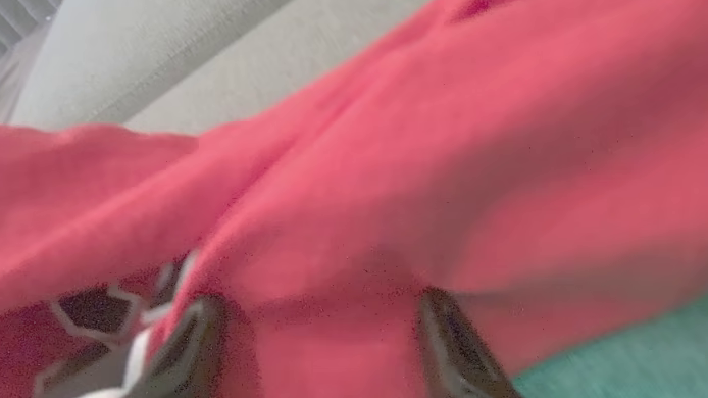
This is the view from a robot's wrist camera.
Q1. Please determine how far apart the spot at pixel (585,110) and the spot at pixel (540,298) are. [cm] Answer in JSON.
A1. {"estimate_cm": 3.6}

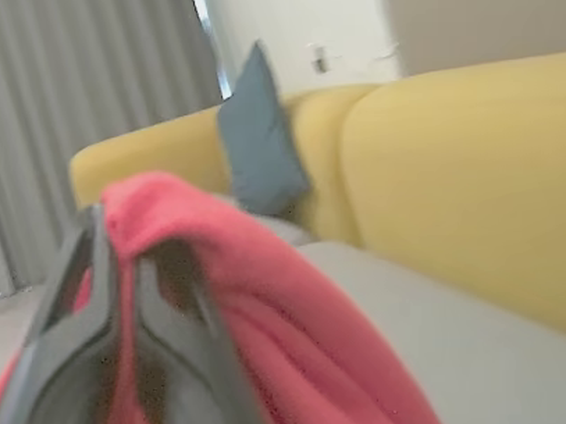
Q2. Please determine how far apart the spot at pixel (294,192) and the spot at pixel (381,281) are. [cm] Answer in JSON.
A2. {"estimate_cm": 65.5}

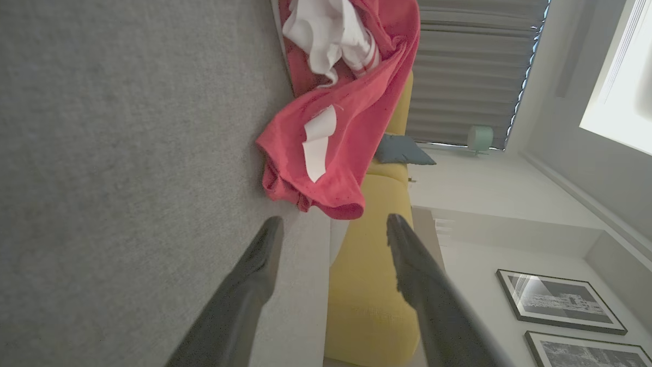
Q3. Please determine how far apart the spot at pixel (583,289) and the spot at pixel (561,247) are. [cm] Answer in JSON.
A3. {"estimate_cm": 42.3}

